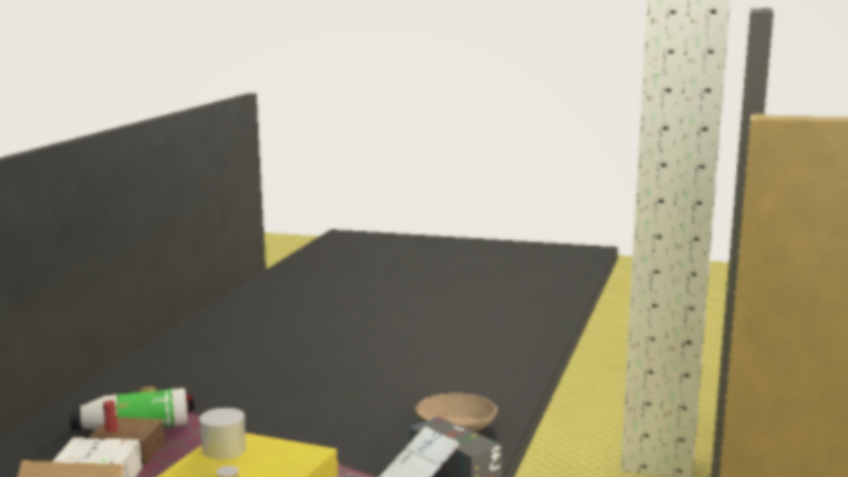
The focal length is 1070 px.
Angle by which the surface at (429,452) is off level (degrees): 31°
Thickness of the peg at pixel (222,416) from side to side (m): 0.047 metres
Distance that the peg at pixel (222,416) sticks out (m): 0.039 metres
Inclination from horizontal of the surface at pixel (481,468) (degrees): 90°
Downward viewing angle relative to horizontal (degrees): 14°
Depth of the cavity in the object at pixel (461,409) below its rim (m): 0.021 metres
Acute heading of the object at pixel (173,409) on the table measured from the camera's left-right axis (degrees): 15°
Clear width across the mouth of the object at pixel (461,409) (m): 0.093 metres
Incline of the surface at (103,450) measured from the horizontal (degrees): 0°
